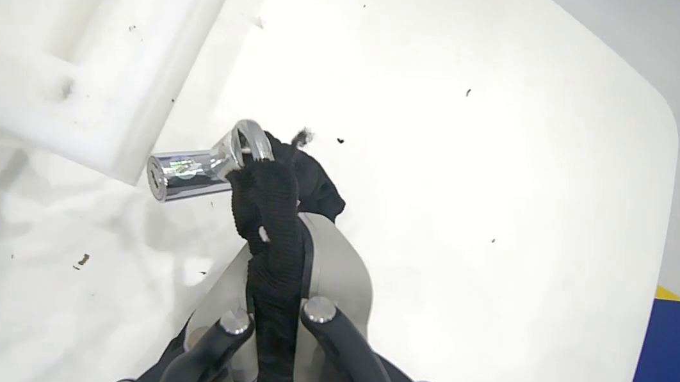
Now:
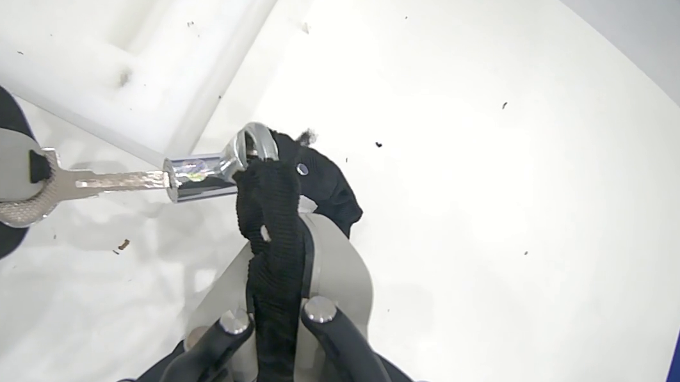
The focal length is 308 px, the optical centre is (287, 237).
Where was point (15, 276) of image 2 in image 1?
out of view
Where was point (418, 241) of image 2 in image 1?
[385, 237]
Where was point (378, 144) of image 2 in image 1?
[340, 140]
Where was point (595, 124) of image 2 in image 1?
[563, 107]
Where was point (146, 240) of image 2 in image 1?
[106, 254]
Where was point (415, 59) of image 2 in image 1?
[376, 50]
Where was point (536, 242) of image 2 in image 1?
[503, 231]
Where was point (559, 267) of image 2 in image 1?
[528, 254]
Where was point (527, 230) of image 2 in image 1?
[494, 219]
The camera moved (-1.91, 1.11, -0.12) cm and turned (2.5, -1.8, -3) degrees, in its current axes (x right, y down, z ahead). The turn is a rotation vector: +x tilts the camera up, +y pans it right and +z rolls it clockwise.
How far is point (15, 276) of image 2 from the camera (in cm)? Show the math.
In image 1: out of view, so can't triangulate
Estimated depth ~ 19.2 cm
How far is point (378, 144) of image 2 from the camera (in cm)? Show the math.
In image 1: (340, 140)
Lens distortion: small
With the camera's turn undone = (340, 140) rotated by (-2.5, 1.8, 3) degrees = (354, 157)
Shift in x = 354 - 378 = -24 px
Pixels from centre = 354 - 287 = 67 px
Depth = (focal length * move right - pixels from centre * move ahead) / shift = (308 * (-1.91) - 67 * (-0.12)) / (-24) = (-588.28 - (-8.04)) / (-24) = -580.24 / (-24) = 24.2 cm
